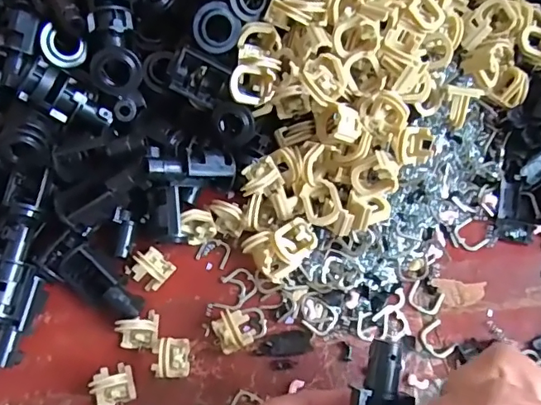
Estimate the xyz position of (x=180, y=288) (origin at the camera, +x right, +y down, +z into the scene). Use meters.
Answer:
(-0.055, 0.052, 0.309)

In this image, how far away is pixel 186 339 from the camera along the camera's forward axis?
29.3 centimetres

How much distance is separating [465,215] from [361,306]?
8.9 cm

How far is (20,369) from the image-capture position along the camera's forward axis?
294 millimetres

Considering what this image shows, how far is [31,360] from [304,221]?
17.9 cm

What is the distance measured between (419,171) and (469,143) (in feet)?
0.138

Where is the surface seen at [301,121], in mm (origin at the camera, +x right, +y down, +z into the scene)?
(19, -51, 315)

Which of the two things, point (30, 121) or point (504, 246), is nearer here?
point (30, 121)

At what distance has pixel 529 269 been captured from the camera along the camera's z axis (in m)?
0.307

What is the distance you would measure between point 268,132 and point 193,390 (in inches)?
6.30

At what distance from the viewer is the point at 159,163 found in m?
0.277

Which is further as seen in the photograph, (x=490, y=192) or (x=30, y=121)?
(x=490, y=192)

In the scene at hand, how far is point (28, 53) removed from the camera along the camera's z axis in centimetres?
29.2

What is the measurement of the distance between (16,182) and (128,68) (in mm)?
98

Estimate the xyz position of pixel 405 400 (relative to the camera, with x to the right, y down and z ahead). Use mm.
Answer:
(55, 81, 208)

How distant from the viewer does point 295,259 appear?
0.978 feet

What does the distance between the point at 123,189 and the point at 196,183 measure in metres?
0.044

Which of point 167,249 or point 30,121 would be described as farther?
point 167,249

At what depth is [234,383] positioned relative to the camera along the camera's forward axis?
0.291 metres

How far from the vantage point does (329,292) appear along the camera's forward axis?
0.981 ft

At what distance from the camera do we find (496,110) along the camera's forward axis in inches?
12.99
